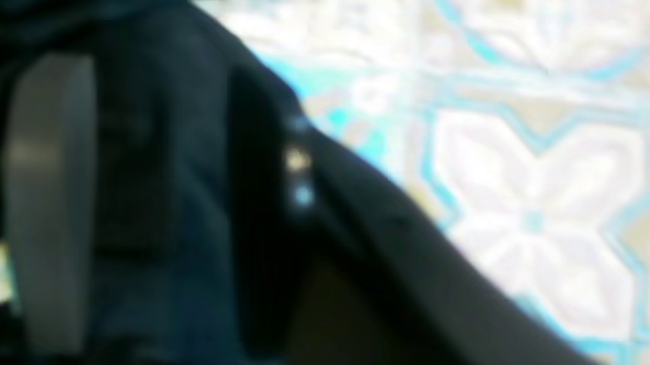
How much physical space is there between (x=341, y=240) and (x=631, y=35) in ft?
0.641

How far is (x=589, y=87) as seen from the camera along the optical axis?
0.789ft

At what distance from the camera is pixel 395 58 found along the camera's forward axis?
22.2 cm

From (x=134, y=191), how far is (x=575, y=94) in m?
0.142

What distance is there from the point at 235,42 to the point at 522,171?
0.097m

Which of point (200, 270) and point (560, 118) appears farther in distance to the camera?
point (560, 118)

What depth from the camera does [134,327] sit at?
6.82 inches

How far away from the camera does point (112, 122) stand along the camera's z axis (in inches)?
6.96

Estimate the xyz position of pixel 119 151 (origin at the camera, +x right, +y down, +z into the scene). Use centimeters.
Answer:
(-5.4, -0.8, 17.6)

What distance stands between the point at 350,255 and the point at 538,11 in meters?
0.180

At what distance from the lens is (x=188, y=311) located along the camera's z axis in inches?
7.01

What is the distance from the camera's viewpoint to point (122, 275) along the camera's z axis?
6.84 inches

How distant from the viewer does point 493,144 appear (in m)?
0.229

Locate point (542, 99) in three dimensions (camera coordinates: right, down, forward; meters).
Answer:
(0.064, -0.026, 0.235)

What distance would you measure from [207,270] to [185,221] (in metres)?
0.014

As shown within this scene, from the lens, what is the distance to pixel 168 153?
17.9 centimetres

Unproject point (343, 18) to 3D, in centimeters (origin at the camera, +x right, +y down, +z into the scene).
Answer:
(0.4, -5.1, 21.9)

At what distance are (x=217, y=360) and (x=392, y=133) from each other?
87 mm

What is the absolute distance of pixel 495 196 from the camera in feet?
0.744
